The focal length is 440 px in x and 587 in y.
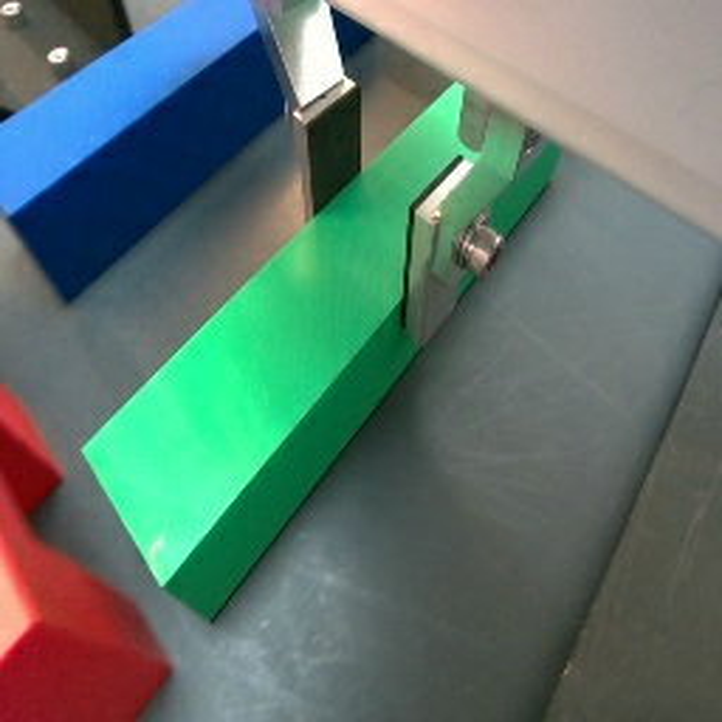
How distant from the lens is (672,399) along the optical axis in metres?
0.161

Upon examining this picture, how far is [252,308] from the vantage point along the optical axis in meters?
0.141

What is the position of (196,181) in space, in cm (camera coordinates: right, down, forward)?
(-7.1, -6.1, 19.9)

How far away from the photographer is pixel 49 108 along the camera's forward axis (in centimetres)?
16.7

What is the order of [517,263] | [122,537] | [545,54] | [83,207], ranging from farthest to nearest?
[517,263]
[83,207]
[122,537]
[545,54]

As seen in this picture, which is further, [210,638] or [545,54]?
[210,638]

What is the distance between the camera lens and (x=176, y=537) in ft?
0.372

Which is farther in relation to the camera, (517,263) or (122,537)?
(517,263)

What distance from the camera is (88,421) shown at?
0.155 meters

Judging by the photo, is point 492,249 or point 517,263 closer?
point 492,249

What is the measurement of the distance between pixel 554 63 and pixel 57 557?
11.9 centimetres

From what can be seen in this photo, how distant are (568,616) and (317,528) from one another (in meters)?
0.079

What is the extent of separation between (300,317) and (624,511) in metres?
0.117

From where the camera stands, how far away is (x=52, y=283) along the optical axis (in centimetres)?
16.6

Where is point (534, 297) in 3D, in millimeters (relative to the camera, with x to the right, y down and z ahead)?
(74, -19, 179)

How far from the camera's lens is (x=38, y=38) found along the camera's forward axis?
0.241 m

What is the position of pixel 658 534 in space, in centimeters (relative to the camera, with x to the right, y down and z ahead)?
(8.7, 3.7, 12.5)

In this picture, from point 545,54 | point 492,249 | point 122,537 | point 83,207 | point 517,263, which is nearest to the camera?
point 545,54

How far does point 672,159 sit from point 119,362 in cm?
17.0

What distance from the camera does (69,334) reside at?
6.67 inches

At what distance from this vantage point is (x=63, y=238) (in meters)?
0.162

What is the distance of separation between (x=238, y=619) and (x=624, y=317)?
0.166m

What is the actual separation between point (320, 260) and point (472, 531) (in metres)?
0.083
